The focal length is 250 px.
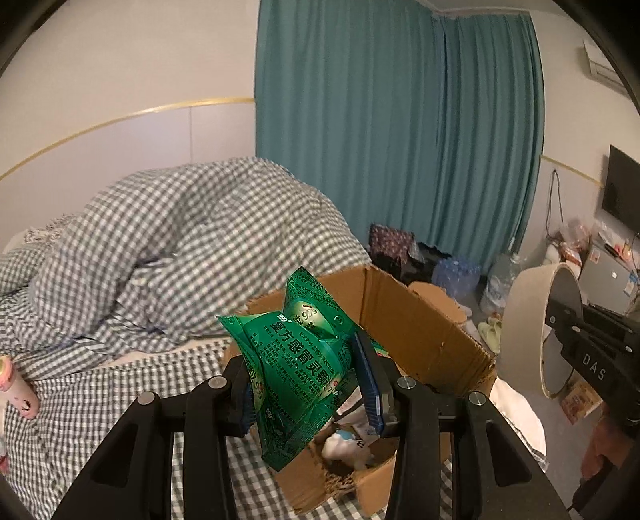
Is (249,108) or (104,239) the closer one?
(104,239)

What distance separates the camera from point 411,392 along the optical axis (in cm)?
7.1

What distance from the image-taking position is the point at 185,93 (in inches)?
32.36

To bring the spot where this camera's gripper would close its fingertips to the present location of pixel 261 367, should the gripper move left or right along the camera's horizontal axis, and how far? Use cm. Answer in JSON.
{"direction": "left", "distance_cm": 2.0}

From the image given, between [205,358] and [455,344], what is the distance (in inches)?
16.89

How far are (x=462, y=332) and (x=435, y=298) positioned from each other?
0.228 ft

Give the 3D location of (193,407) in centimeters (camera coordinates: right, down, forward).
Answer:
(-3.6, 4.1, 6.3)

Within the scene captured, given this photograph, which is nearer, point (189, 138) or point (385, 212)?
point (189, 138)

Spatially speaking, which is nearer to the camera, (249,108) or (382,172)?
(249,108)

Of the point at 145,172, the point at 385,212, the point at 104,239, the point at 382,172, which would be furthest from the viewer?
the point at 385,212

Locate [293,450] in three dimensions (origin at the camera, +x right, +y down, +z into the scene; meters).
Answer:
(-0.008, 0.080, 0.091)

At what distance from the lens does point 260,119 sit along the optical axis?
1.10 m

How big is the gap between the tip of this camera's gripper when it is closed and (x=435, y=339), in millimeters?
267

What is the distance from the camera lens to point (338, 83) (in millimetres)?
1159

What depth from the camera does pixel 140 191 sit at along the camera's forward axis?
35.1 centimetres

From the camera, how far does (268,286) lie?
472 millimetres

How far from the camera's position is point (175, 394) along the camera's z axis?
0.35 meters

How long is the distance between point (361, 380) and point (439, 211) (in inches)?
90.62

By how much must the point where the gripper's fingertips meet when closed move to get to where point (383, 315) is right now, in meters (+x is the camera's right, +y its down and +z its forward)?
(0.128, 0.039, 0.290)

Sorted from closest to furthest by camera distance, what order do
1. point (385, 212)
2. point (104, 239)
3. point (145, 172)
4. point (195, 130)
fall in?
point (104, 239) → point (145, 172) → point (195, 130) → point (385, 212)

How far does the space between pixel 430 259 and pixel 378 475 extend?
82.57 inches

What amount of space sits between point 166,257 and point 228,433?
421 millimetres

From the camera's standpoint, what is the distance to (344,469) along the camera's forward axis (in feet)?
0.83

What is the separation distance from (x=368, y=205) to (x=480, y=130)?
1.17 m

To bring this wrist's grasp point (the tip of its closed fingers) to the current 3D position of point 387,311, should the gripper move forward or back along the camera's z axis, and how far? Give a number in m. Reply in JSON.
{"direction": "forward", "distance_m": 0.275}

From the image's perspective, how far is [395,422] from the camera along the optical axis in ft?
0.20

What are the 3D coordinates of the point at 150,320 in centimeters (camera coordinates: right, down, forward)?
(-29.7, 8.7, 38.3)
